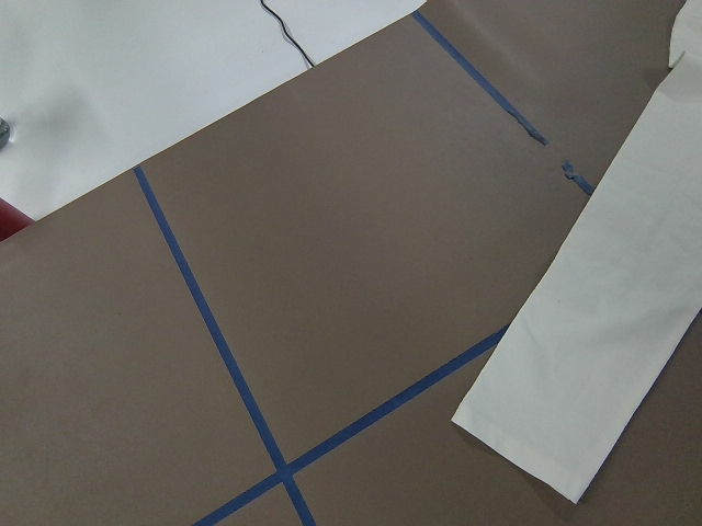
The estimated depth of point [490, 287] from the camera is 49.8 centimetres.
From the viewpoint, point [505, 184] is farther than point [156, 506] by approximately 8.0 centimetres.
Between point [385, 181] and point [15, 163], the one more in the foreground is point [385, 181].
